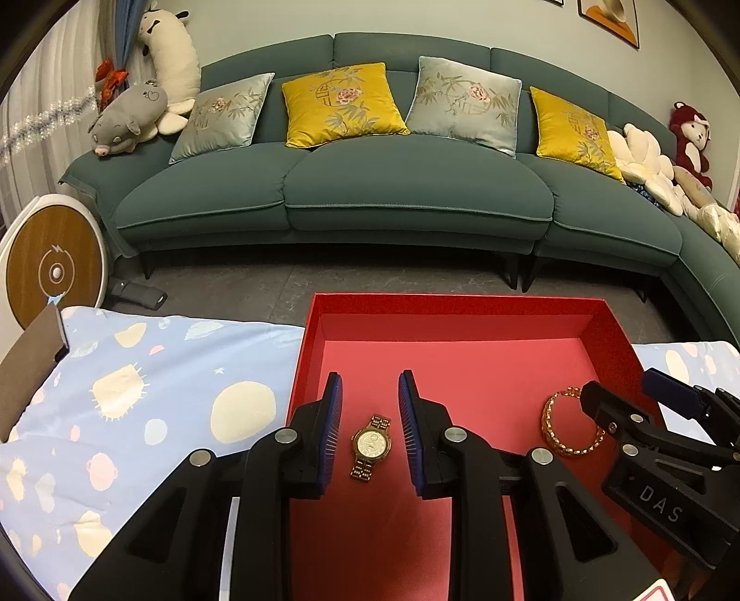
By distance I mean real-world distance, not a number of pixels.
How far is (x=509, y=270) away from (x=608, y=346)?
0.75m

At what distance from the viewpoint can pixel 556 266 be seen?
98.2 centimetres

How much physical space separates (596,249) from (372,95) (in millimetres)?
901

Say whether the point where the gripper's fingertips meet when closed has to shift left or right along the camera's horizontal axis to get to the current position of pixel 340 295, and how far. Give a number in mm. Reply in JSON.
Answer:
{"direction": "left", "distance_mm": 21}

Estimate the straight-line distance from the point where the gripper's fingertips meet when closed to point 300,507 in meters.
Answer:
0.09

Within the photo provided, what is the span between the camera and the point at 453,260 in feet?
3.25

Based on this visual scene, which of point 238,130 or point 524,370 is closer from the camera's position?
point 524,370

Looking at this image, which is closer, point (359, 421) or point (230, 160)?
point (359, 421)

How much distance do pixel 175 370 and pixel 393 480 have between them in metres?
0.19

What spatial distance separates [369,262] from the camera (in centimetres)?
98.7

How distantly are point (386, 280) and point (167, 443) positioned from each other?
81.4cm

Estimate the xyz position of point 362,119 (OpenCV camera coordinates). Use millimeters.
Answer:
(-30, -644, 808)

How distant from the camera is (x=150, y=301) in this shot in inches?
31.92

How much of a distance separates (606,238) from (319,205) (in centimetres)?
80.4

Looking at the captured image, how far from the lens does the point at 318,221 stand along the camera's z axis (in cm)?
68.5

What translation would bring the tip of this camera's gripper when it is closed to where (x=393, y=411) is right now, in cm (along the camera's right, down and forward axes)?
(1.5, 3.2, 5.2)

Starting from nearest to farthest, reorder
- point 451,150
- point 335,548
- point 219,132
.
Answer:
point 335,548, point 451,150, point 219,132

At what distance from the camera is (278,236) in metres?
0.75

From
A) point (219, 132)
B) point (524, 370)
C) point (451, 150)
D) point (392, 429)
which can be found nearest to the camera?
point (392, 429)

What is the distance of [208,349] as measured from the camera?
0.21m

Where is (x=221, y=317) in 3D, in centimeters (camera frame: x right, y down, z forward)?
(-46.7, 2.1, 80.6)

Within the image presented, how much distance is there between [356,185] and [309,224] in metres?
0.16

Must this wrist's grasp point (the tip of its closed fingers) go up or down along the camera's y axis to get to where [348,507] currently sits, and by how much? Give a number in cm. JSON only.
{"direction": "down", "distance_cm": 7.7}

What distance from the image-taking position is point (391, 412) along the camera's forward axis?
0.18 metres

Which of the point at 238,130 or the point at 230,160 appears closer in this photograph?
the point at 230,160

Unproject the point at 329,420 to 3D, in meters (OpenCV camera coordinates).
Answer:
(-0.014, 0.036, 0.088)

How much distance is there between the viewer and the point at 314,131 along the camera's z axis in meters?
0.81
